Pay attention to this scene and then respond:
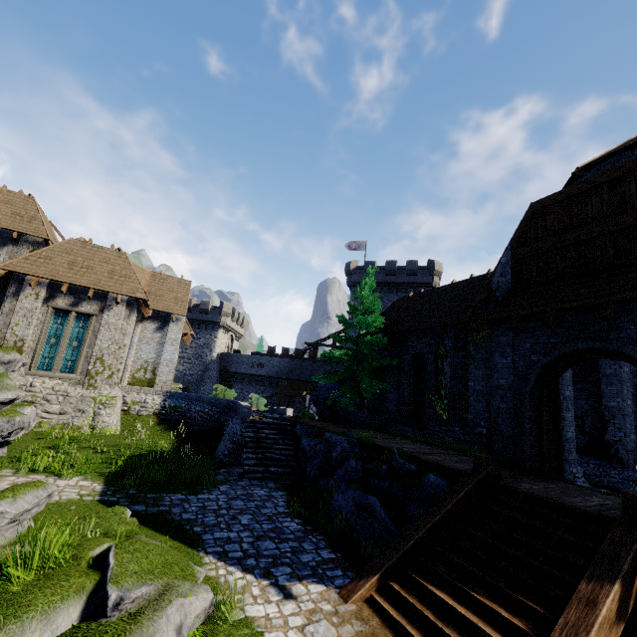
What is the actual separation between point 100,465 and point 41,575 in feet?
25.4

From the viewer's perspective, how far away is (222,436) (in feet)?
55.2

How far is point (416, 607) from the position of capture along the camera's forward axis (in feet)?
18.0

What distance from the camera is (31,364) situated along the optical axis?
16797mm

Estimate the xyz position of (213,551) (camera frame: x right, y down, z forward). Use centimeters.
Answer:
(-231, 514, 701)

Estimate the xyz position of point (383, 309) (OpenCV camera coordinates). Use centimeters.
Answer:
(801, -116, 3912)

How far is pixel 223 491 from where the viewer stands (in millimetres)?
10914

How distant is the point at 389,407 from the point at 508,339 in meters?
9.98

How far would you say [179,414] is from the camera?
19.4 metres

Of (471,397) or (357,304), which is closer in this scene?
(471,397)

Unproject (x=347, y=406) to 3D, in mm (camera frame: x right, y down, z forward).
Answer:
(1667, 5000, 18078)

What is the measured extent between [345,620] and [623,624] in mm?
4085

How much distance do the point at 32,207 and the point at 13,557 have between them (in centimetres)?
2397

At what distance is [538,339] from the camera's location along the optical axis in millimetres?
10164

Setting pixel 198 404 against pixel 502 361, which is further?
pixel 198 404

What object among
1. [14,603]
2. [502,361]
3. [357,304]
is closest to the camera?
[14,603]

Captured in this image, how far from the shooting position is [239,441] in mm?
14906

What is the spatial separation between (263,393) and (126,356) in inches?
914

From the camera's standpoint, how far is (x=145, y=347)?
22.1 metres

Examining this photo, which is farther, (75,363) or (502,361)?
(75,363)

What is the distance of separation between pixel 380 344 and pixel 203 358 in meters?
31.3

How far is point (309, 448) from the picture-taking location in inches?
513

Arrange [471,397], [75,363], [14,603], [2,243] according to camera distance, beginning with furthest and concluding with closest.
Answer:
[2,243]
[75,363]
[471,397]
[14,603]
